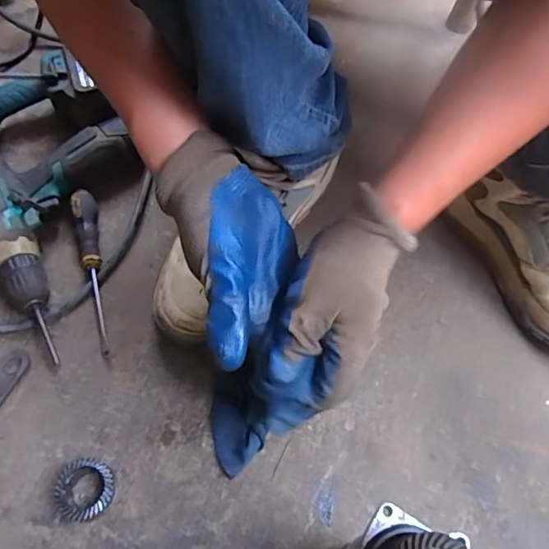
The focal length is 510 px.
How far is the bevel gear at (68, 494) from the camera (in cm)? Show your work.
Opposite edges: (83, 457), (83, 522)
True size parallel to the image plane: about 5.5 cm
Size in the image = 522 - 457 = 65 px
Distance from the camera = focal length * true size / size in the image = 510 * 5.5 / 65 = 43.2 cm
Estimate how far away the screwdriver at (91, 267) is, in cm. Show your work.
Opposite edges: (81, 189), (108, 357)
True size parallel to the image plane: about 17.6 cm
Size in the image = sqrt((108 - 81)^2 + (357 - 189)^2) = 170 px
Distance from the camera = focal length * true size / size in the image = 510 * 17.6 / 170 = 52.8 cm
